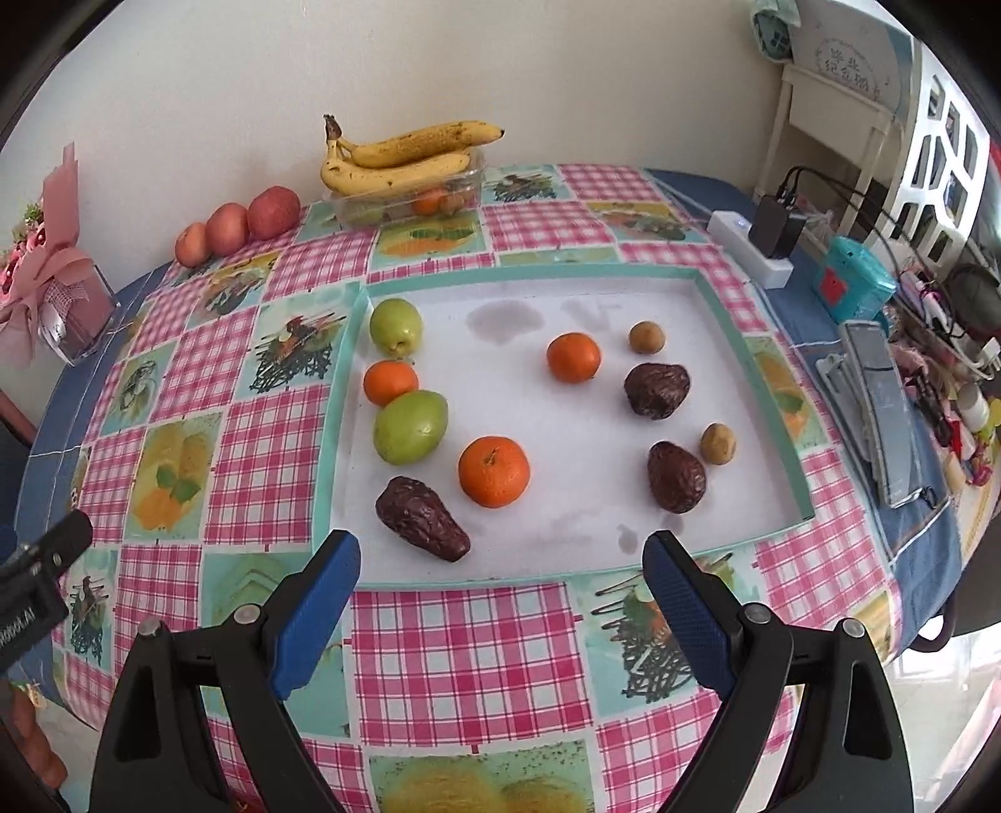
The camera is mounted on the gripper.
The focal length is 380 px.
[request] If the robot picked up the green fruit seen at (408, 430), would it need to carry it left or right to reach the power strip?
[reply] right
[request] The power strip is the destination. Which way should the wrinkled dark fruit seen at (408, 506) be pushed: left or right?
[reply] right
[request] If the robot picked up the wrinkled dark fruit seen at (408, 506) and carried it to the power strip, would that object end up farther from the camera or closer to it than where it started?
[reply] farther
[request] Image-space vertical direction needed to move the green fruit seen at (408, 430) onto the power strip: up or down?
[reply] up
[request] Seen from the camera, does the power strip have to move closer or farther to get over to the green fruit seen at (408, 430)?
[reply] closer
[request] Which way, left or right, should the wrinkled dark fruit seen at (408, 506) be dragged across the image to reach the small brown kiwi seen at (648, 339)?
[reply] right
